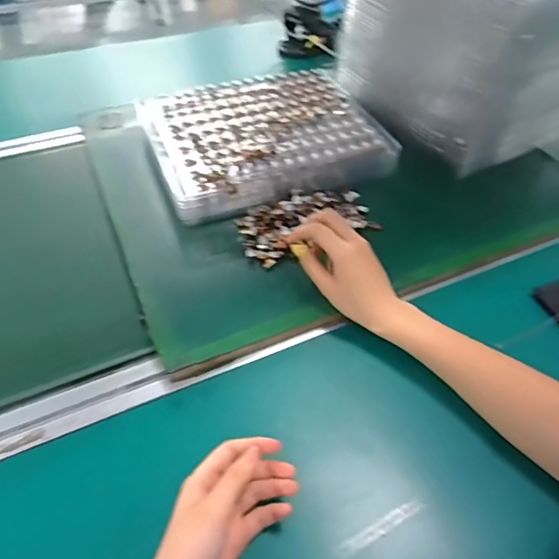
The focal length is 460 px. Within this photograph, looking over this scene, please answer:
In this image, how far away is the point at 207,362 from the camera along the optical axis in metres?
0.426

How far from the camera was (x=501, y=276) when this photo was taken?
1.781 ft

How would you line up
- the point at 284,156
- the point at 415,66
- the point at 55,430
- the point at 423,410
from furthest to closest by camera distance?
the point at 415,66
the point at 284,156
the point at 423,410
the point at 55,430

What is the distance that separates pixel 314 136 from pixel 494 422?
39.0 cm

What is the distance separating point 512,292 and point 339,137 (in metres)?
0.278

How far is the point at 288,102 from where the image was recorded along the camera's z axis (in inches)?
25.02

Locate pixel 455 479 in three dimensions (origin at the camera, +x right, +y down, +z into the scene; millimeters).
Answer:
(156, 178, 410)

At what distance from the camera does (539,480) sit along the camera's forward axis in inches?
14.73

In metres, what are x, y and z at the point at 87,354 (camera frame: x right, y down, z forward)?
(-0.271, 0.106, 0.653)

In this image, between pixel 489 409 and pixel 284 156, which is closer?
pixel 489 409

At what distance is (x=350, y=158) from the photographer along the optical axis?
0.585 meters

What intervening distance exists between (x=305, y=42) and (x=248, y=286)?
1.980 ft

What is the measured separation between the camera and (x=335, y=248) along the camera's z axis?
433mm

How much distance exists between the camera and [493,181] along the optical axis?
0.653m

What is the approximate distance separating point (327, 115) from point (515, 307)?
33.9 centimetres

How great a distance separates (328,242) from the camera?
1.434 ft

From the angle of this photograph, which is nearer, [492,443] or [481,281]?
[492,443]

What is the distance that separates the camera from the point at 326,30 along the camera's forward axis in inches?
35.90

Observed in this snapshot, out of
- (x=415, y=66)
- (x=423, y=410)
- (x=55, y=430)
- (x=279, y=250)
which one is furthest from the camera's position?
(x=415, y=66)

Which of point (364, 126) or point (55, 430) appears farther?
point (364, 126)

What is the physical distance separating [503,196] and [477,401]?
36.3cm

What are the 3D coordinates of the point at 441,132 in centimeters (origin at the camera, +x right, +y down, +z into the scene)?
(22.0, -20.0, 62.8)

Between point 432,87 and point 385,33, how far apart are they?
0.104 metres
